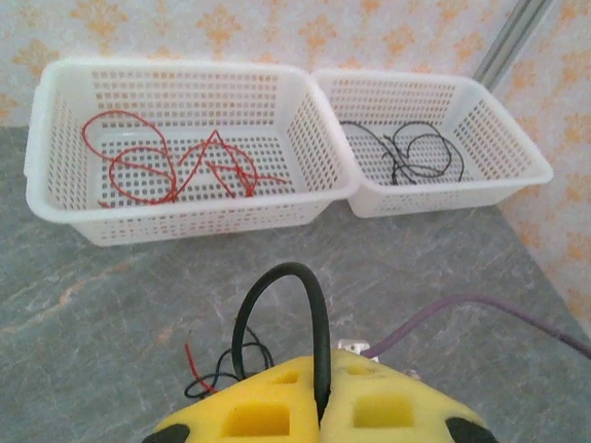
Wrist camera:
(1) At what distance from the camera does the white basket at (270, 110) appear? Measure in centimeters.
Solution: 64.1 cm
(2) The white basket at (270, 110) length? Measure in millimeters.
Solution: 352 mm
